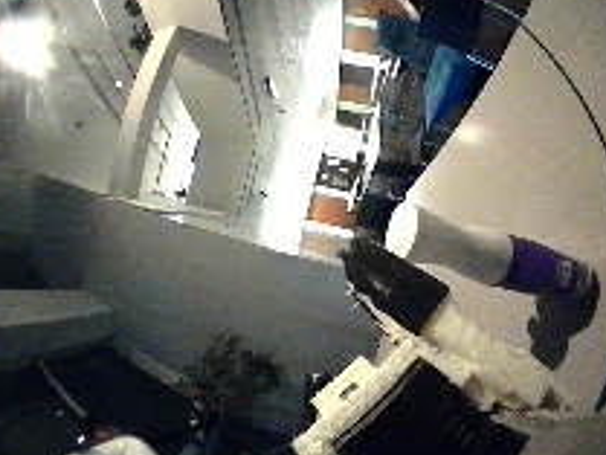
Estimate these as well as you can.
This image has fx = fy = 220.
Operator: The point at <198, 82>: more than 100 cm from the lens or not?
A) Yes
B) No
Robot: A
